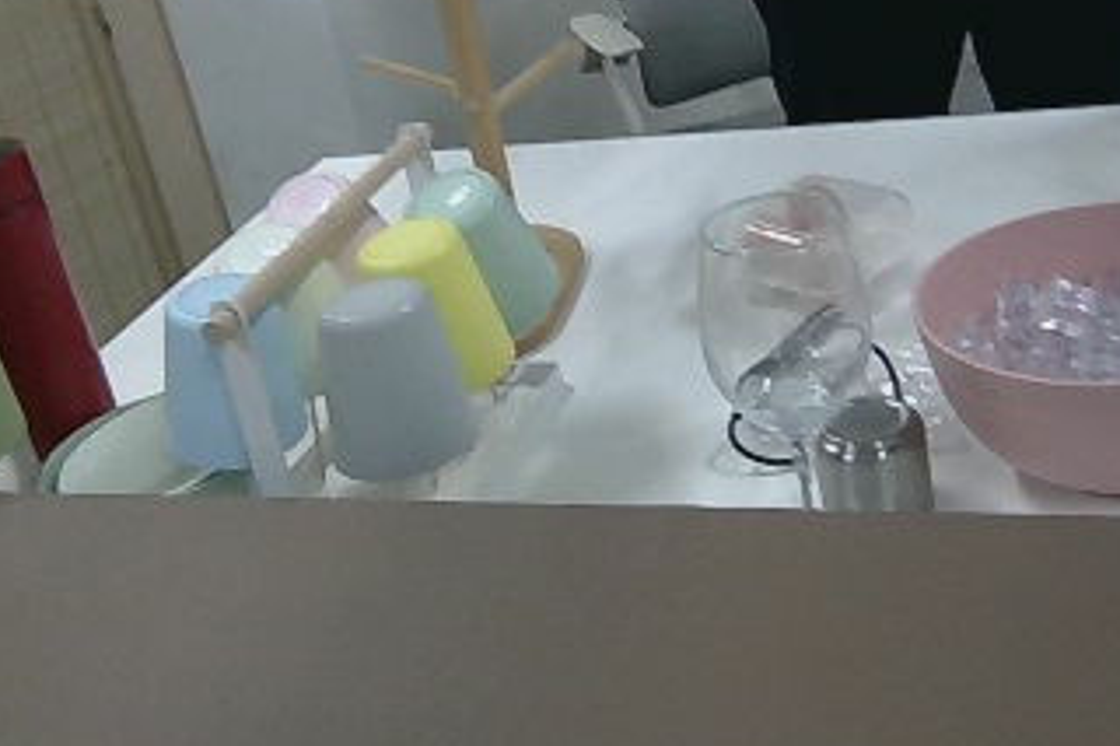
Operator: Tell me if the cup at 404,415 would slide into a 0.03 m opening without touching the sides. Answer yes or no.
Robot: No
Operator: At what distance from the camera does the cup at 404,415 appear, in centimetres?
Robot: The cup at 404,415 has a depth from the camera of 78.7 cm.
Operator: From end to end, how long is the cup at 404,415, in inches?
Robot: The maximum extent of the cup at 404,415 is roughly 3.9 in.
